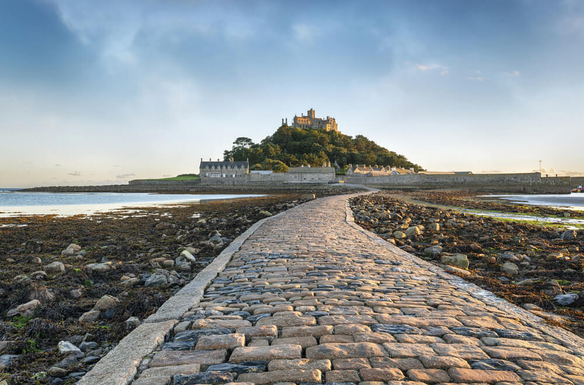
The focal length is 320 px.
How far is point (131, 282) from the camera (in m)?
5.438
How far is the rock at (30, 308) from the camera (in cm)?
420.3
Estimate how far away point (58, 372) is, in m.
2.730
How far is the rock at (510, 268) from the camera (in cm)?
593.8
